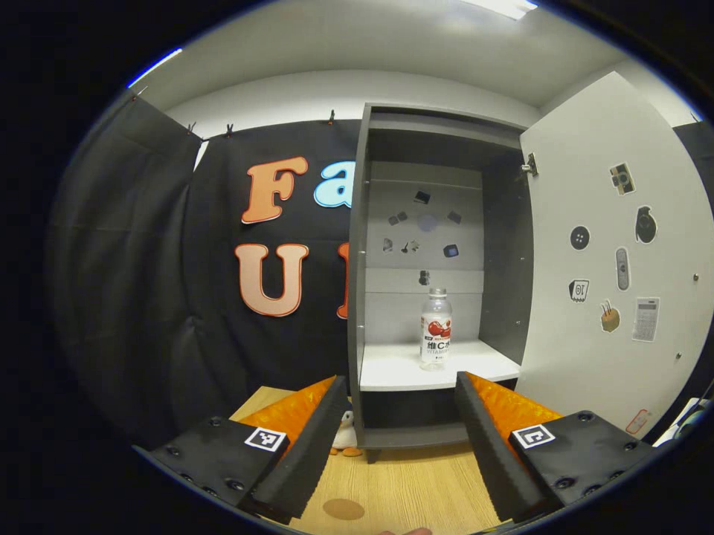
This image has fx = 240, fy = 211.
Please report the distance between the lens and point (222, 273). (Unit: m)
The range from the camera to point (222, 273) is 0.918 m.
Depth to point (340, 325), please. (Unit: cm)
The depth of point (340, 325) is 84.2 cm.
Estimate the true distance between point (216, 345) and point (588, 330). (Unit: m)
The distance separating point (216, 345) and point (588, 330) is roughly 1.235 m.
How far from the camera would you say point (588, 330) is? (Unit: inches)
The z-distance from the camera to point (588, 330) is 8.3 in.
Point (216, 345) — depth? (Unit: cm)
The camera sees point (216, 345) at a depth of 89.2 cm.
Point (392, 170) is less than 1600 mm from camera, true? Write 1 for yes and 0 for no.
1
